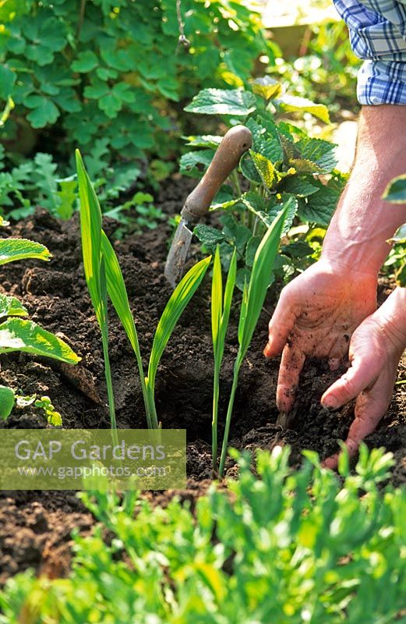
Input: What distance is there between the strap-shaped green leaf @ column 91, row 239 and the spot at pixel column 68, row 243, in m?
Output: Looks like 0.478 m.
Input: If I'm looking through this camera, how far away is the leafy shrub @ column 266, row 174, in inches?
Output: Depth: 61.9 in.
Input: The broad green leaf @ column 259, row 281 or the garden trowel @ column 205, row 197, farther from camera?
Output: the garden trowel
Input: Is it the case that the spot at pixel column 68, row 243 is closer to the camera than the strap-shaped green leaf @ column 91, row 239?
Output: No
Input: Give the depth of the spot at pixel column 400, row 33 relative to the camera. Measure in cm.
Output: 150.4 cm.
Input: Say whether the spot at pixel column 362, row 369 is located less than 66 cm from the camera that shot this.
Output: No
